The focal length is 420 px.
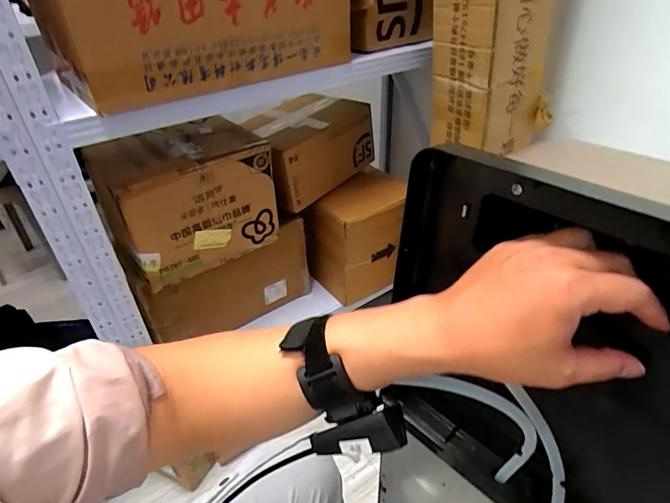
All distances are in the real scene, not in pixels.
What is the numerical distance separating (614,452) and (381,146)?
1.421 m

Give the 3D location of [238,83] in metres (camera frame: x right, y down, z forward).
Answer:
(-0.208, -0.361, 0.911)

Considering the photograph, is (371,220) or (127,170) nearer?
(127,170)

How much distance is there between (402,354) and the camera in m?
0.280

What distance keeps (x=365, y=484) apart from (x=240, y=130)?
1020 mm

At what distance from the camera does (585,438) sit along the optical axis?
1.170 ft

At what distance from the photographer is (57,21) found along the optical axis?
0.788 metres

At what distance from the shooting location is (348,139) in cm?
124.7

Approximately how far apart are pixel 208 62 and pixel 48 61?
2.071 feet

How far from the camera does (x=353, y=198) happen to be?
1390 millimetres

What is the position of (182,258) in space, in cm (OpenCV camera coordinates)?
(-39.0, 1.7, 108.0)

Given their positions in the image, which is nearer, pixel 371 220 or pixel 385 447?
pixel 385 447

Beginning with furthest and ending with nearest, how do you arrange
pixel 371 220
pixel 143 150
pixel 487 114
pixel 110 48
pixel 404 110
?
pixel 404 110, pixel 371 220, pixel 143 150, pixel 487 114, pixel 110 48

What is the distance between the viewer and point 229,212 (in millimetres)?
1117

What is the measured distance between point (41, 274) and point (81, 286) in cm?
154.3

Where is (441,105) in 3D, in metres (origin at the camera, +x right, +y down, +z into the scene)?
(0.275, -0.378, 1.096)

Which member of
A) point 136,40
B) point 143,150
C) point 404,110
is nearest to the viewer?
point 136,40

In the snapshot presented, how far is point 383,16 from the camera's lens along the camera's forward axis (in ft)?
3.399

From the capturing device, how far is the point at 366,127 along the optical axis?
54.49 inches

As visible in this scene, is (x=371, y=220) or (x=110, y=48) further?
(x=371, y=220)

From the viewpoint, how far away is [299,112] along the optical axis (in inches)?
54.68

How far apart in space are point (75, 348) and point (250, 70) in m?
0.734

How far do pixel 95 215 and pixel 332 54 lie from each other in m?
0.630
